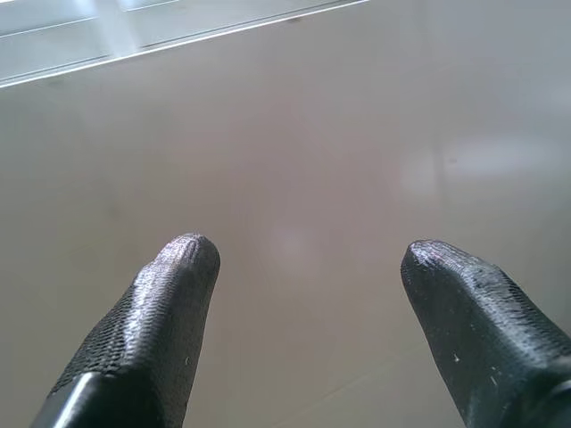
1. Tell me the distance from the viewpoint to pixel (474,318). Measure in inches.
2.6 inches
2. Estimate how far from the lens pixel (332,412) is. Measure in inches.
11.3 inches
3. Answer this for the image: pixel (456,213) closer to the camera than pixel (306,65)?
No
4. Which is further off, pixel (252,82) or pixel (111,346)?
Pixel (252,82)
